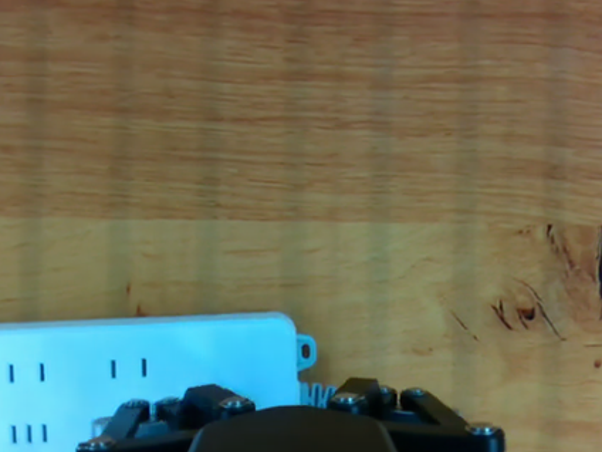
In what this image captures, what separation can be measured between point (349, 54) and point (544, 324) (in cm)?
15.4

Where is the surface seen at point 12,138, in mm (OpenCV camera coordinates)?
(-133, -40, 296)

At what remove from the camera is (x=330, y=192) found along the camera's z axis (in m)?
0.30

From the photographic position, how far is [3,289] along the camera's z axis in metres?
0.30

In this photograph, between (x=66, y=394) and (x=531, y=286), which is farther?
(x=531, y=286)

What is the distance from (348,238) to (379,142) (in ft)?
0.15

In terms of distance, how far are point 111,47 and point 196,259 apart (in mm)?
106

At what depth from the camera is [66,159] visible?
296mm

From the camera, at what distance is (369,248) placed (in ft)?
0.98

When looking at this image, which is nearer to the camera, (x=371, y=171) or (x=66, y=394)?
(x=66, y=394)

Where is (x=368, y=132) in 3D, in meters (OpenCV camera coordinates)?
(0.031, -0.043, 0.298)

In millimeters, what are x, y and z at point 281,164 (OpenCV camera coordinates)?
(-9, -29, 298)

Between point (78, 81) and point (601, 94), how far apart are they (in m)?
0.24

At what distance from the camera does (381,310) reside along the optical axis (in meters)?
0.30

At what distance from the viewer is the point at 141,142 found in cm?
29.7

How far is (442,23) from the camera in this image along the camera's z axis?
0.980ft

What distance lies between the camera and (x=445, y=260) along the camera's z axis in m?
0.30

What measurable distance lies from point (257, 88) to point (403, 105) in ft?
0.22

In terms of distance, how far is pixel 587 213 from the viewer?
0.30m

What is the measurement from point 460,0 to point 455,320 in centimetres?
14.8
